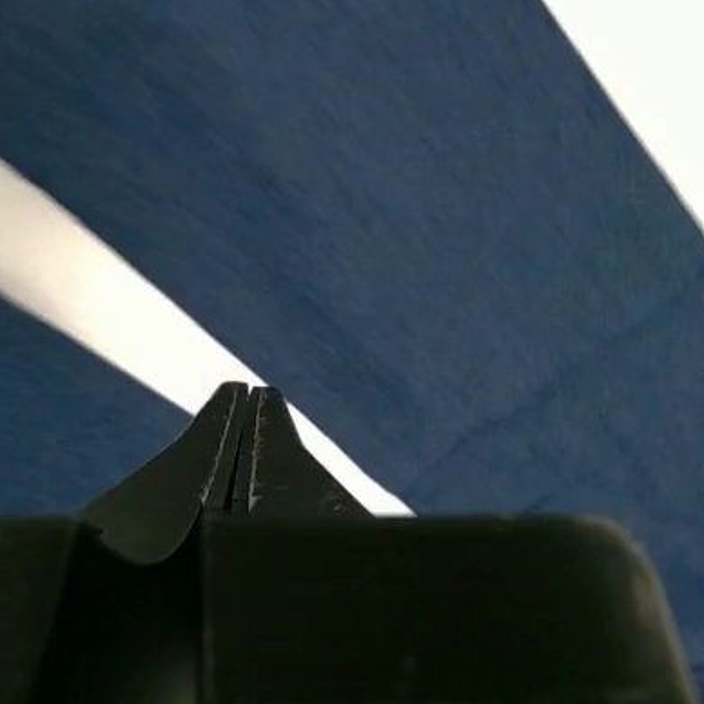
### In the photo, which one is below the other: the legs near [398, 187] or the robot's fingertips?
the robot's fingertips

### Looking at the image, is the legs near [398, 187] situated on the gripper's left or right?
right

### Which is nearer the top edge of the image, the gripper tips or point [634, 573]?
the gripper tips

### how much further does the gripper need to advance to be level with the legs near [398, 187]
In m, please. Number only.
0.128

